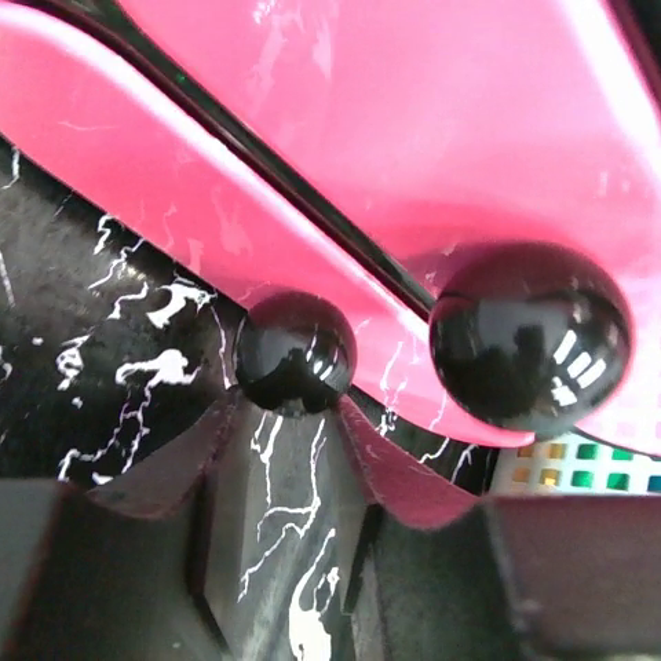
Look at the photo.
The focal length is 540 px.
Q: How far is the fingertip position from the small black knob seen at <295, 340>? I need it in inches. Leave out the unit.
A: 1.4
